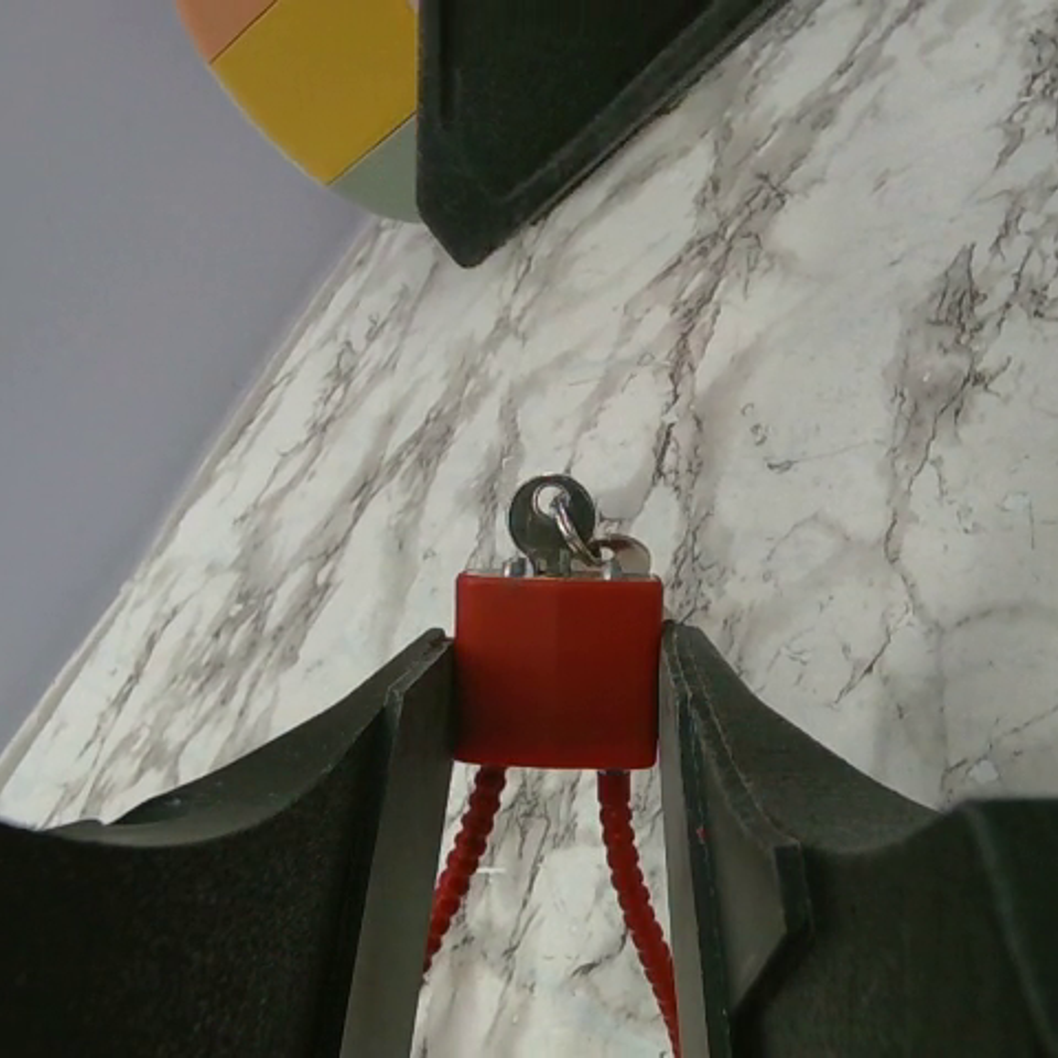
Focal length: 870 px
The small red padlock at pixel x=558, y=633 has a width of 32 millimetres.
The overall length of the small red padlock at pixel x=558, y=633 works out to 49 millimetres.
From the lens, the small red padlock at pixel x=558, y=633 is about 134 millimetres away.
